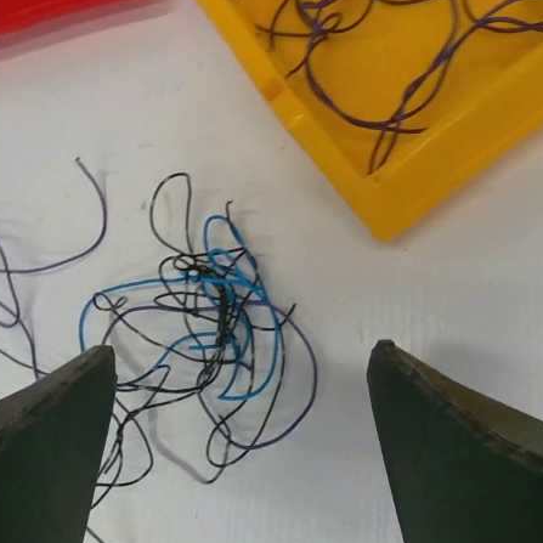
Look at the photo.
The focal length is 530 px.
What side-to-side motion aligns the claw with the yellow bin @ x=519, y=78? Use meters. 0.099 m right or so.
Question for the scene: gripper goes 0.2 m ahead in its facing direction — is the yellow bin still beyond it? No.
